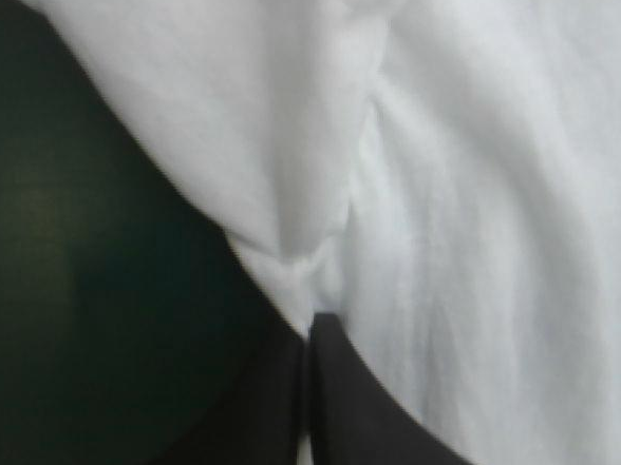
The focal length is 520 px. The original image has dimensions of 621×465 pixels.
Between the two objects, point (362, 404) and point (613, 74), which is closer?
point (362, 404)

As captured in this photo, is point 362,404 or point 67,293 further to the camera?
point 67,293

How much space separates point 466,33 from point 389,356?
0.070 metres

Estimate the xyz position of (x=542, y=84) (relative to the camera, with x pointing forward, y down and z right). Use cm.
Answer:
(10.7, -3.0, 4.7)

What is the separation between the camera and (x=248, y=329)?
0.116 metres

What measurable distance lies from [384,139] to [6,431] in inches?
4.24

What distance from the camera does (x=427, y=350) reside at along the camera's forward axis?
0.120 meters

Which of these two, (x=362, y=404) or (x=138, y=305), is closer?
(x=362, y=404)

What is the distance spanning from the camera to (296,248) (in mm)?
108

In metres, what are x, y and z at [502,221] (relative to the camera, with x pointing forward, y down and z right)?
(0.114, -0.002, 0.042)

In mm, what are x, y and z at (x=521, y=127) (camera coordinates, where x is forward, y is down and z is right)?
(106, -21, 43)

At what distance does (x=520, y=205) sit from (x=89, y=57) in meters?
0.091

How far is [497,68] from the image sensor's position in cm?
10.3

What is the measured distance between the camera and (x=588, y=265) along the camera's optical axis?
117 mm

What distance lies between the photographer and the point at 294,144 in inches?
4.04

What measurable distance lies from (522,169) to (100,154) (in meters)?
0.086

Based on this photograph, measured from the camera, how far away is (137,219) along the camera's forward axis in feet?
0.353

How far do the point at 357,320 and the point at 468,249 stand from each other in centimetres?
2.9

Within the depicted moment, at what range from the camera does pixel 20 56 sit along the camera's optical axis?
97mm

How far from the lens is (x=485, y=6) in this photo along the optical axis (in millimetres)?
101

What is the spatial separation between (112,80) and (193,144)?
0.061 ft
